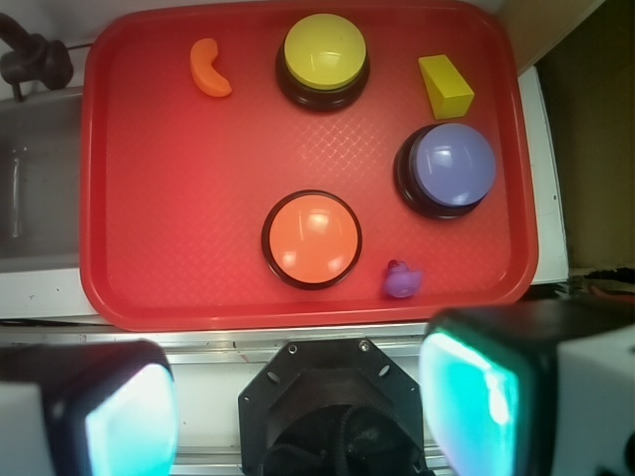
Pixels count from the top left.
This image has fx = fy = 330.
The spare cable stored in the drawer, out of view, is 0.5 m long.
Q: Tell me if the tray at column 159, row 198 is nearer to the camera than 70 centimetres. Write 1 for yes and 0 for no.
A: 1
Q: How far do you reckon the tray at column 159, row 198 is from the spot at column 126, row 143?
A: 6 centimetres
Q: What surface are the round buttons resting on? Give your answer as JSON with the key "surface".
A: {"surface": "red tray"}
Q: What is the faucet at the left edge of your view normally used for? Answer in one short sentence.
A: It is normally used to dispense water into a sink.
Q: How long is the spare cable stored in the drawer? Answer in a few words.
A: 0.5 m long
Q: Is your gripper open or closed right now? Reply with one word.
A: Open
